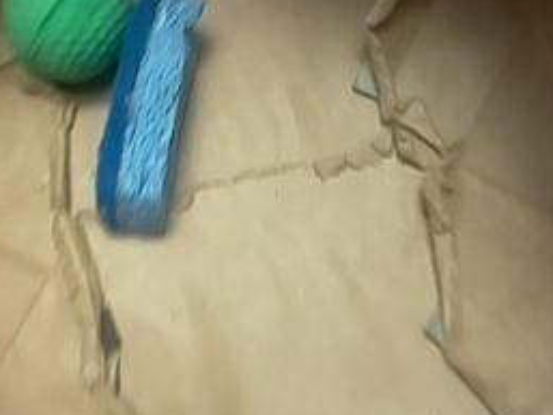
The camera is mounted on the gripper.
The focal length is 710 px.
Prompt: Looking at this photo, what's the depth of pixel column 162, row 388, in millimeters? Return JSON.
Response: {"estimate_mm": 211}

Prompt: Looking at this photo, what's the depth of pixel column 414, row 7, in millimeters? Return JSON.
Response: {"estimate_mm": 240}

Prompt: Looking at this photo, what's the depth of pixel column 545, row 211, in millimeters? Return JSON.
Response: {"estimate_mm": 226}

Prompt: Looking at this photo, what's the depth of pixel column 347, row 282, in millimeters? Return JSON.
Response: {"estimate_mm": 221}

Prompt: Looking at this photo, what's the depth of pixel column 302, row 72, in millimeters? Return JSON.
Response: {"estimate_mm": 238}

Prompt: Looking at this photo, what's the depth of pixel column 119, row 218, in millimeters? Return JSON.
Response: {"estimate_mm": 209}

